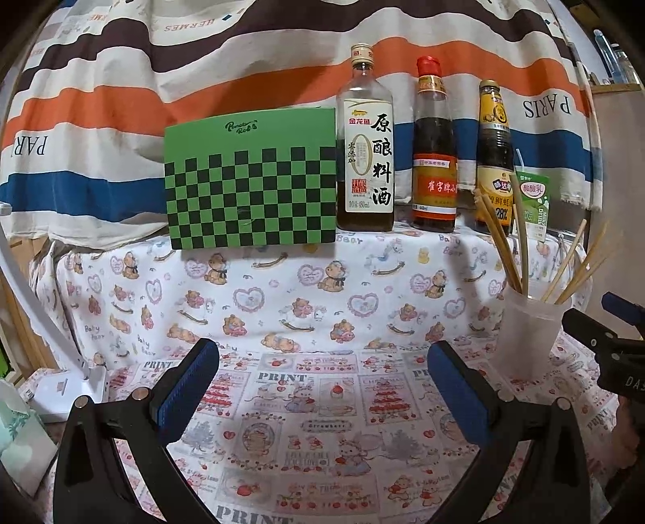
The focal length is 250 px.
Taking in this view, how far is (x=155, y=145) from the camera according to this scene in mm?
244

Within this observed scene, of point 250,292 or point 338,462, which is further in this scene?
point 250,292

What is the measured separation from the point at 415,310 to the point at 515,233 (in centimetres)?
22.9

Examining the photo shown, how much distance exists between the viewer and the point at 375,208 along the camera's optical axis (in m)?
0.282

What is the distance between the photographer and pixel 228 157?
20.2 cm

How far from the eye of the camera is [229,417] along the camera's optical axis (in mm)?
191

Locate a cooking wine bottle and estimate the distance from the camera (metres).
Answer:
(366,149), 0.258 metres

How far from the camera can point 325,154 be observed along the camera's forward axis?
0.686 feet

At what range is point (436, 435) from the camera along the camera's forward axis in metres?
0.163

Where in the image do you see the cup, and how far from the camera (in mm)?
(526, 335), 194 mm

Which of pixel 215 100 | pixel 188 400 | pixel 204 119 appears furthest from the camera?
pixel 215 100

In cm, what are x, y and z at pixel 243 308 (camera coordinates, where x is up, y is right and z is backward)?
(-4.6, -9.0, -27.5)

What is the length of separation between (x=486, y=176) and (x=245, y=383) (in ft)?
1.340

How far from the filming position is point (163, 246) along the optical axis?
25.1 centimetres

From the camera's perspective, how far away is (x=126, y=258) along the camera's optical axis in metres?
0.248

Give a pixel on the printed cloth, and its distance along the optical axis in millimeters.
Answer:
[315,407], 212 millimeters

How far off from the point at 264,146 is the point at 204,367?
0.621ft

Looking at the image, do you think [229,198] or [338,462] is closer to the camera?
[338,462]

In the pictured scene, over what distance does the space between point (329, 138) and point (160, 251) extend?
227mm

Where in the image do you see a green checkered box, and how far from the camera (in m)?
(252, 181), 0.213 m

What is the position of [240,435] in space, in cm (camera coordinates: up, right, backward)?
(-14.6, -7.1, -17.2)
